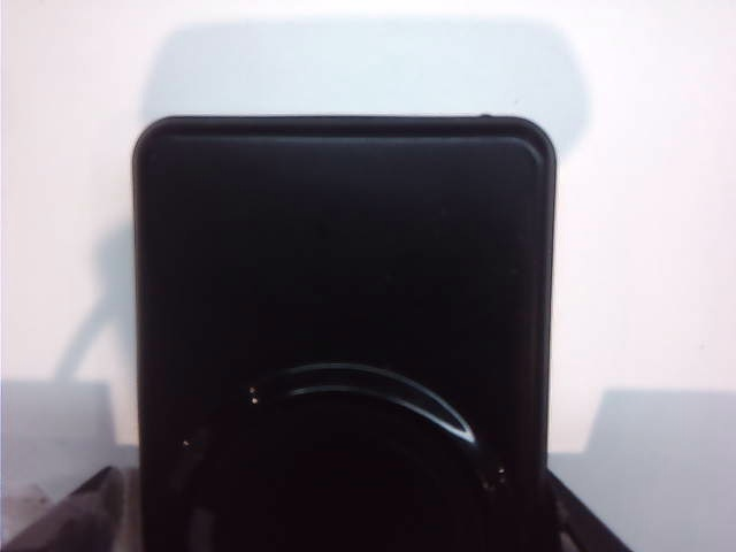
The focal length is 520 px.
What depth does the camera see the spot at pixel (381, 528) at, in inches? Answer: 3.2 inches or so.
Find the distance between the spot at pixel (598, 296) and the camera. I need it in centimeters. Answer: Approximately 9.9 centimeters.
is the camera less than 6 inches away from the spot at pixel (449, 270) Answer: Yes.
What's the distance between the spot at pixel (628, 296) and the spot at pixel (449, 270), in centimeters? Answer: Looks like 4.1 centimeters.
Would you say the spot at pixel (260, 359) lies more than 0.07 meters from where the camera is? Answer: Yes.
